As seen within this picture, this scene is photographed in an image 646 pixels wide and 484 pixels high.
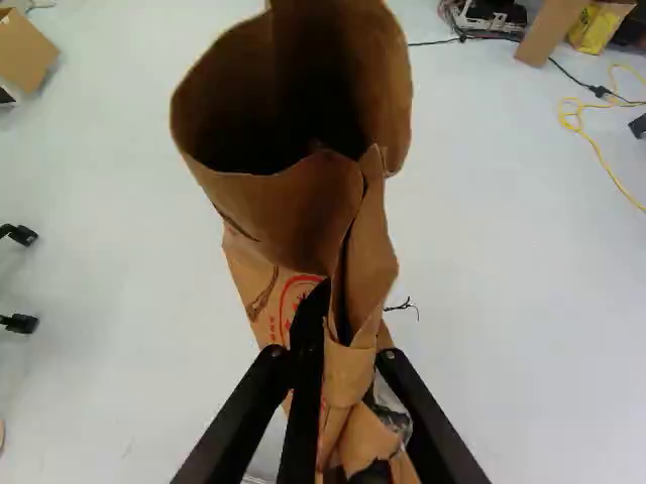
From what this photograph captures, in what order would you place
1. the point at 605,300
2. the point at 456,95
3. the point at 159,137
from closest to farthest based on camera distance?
the point at 605,300
the point at 159,137
the point at 456,95

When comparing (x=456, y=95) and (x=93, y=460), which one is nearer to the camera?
(x=93, y=460)

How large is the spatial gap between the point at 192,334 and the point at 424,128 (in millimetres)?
1388

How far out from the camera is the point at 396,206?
3.405 feet

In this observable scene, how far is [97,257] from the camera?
0.893 m

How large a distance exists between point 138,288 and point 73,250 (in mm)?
343

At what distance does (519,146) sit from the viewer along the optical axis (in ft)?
3.943

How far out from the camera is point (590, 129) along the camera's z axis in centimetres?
127.5

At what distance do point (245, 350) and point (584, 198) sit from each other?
1.591m

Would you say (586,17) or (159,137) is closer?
(159,137)

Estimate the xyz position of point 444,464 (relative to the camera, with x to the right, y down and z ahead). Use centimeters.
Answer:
(3.8, 7.2, 7.9)

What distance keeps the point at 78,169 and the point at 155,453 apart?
1.232 meters

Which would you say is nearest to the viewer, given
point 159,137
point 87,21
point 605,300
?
point 605,300

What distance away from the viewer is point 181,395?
72.4 centimetres

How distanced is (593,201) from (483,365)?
97.6cm

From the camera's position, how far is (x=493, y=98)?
1.355 metres

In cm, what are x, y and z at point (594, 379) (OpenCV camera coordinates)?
(89.1, 43.6, 77.4)

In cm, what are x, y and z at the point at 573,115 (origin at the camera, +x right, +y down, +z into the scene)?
(137.6, -78.4, 131.7)

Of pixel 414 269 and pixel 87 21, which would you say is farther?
pixel 87 21

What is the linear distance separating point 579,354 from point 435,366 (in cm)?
52.7

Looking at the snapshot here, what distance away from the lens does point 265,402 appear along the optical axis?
0.113 m

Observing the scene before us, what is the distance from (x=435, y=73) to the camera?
1439 mm

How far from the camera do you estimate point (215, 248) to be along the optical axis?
932 millimetres
